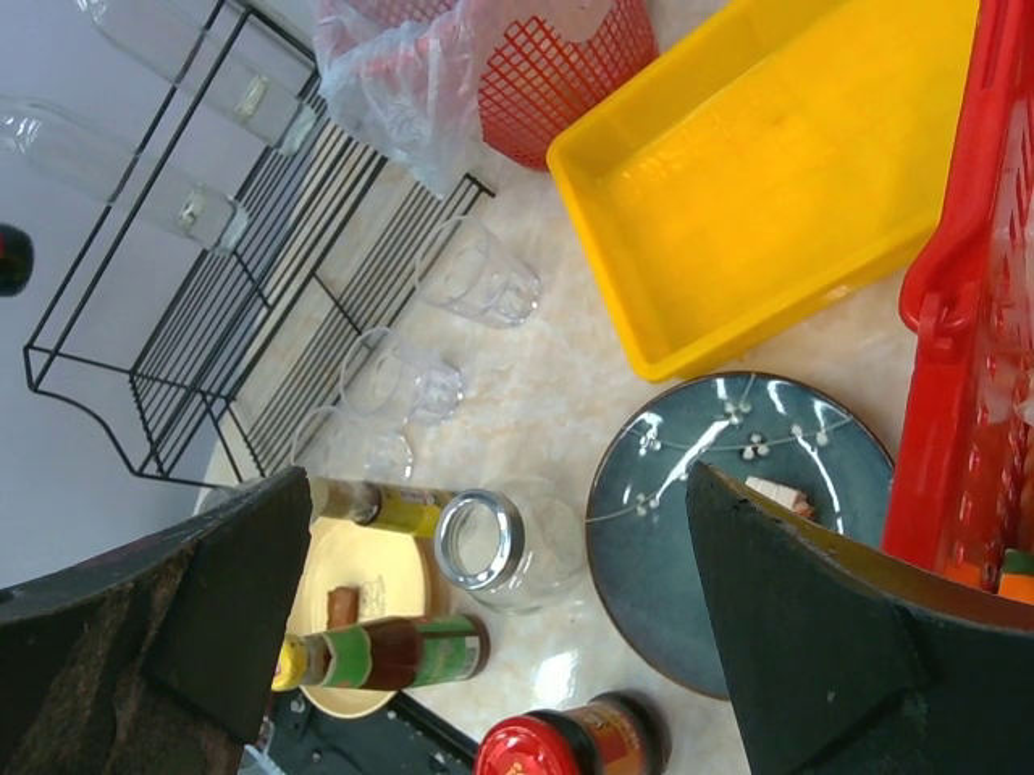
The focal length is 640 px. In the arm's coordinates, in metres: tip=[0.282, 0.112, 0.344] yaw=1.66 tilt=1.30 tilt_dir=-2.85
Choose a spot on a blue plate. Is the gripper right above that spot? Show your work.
Blue plate: at (773, 428)
Where the gripper would land: (802, 575)
Error right in the picture: about -0.001 m
Error up in the picture: about 0.096 m
Picture right, in the arm's axes = (cos(yaw), sin(yaw)) = (cos(1.66), sin(1.66)) = (-0.089, 0.996)
Picture up, in the arm's axes = (-sin(yaw), cos(yaw)) = (-0.996, -0.089)
Move = error right * picture right + error up * picture up = -0.001 * (-0.089, 0.996) + 0.096 * (-0.996, -0.089) = (-0.096, -0.010) m
New position = tip + move = (0.282, 0.112) + (-0.096, -0.010) = (0.186, 0.102) m
Distance to move = sqrt((-0.096)^2 + (-0.010)^2) = 0.097 m
Lined up (within 0.02 m)? 0.097 >= 0.02, so no
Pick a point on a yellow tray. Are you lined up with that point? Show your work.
Yellow tray: at (763, 173)
Where the gripper would land: (802, 575)
Error right in the picture: about 0.020 m (measured parallel to the ground, though from here the point appears left of the landing spot)
Error up in the picture: about 0.300 m
Picture right, in the arm's axes = (cos(yaw), sin(yaw)) = (cos(1.66), sin(1.66)) = (-0.089, 0.996)
Picture up, in the arm's axes = (-sin(yaw), cos(yaw)) = (-0.996, -0.089)
Move = error right * picture right + error up * picture up = 0.020 * (-0.089, 0.996) + 0.300 * (-0.996, -0.089) = (-0.301, -0.007) m
New position = tip + move = (0.282, 0.112) + (-0.301, -0.007) = (-0.019, 0.105) m
Distance to move = sqrt((-0.301)^2 + (-0.007)^2) = 0.301 m
Lined up (within 0.02 m)? 0.301 >= 0.02, so no
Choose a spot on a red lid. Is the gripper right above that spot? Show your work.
Red lid: at (522, 743)
Where the gripper would land: (802, 575)
Error right in the picture: about -0.129 m
Error up in the picture: about -0.091 m
Picture right, in the arm's axes = (cos(yaw), sin(yaw)) = (cos(1.66), sin(1.66)) = (-0.089, 0.996)
Picture up, in the arm's axes = (-sin(yaw), cos(yaw)) = (-0.996, -0.089)
Move = error right * picture right + error up * picture up = -0.129 * (-0.089, 0.996) + (-0.091) * (-0.996, -0.089) = (0.102, -0.120) m
New position = tip + move = (0.282, 0.112) + (0.102, -0.120) = (0.384, -0.008) m
Distance to move = sqrt(0.102^2 + (-0.120)^2) = 0.157 m
Lined up (within 0.02 m)? 0.157 >= 0.02, so no
